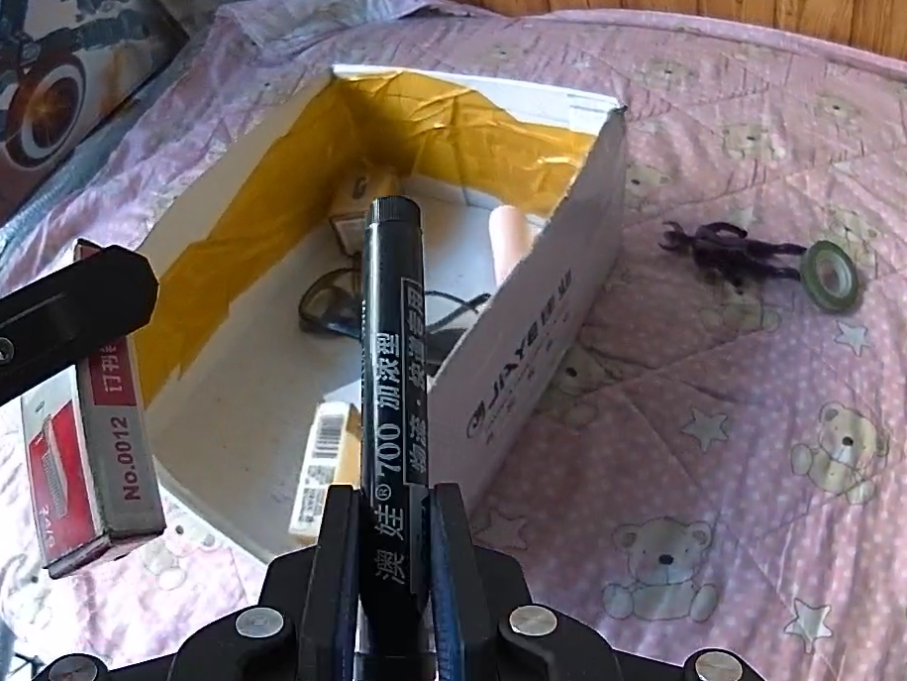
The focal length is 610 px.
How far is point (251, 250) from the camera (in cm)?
42.9
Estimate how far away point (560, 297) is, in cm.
30.6
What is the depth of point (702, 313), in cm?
35.2
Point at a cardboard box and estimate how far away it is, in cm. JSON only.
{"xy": [531, 322], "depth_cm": 28.4}
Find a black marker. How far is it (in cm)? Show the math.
Position in the image: (390, 402)
Endpoints: (359, 506), (430, 508)
Size in pixels = √((430 − 359)² + (508 − 506)²) = 71 px
Real size ≈ 1.3 cm
Distance from the camera = focal length × real size ÷ size in pixels = 610 × 1.3 ÷ 71 = 11.2 cm
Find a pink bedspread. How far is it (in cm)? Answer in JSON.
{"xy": [889, 480], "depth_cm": 24.9}
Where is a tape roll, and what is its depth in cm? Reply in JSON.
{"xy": [834, 275], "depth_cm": 32.3}
